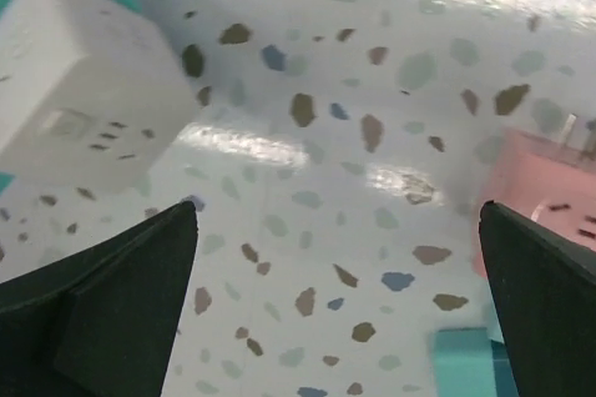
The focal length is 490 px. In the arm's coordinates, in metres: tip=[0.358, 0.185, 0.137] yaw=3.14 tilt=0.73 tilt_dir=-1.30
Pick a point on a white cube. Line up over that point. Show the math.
White cube: at (80, 90)
Going straight down, the gripper lands at: (392, 147)
Offset right in the picture: about -0.090 m
Offset up in the picture: about 0.036 m
Picture right, in the arm's axes = (cos(yaw), sin(yaw)) = (cos(3.14), sin(3.14)) = (-1.000, 0.002)
Picture up, in the arm's axes = (-sin(yaw), cos(yaw)) = (-0.002, -1.000)
Move = offset right * picture right + offset up * picture up = -0.090 * (-1.000, 0.002) + 0.036 * (-0.002, -1.000) = (0.090, -0.036) m
Target = tip + move = (0.358, 0.185) + (0.090, -0.036) = (0.448, 0.149) m
Length of the move = sqrt(0.090^2 + (-0.036)^2) = 0.097 m
Already lined up (within 0.02 m)? 0.097 >= 0.02, so no
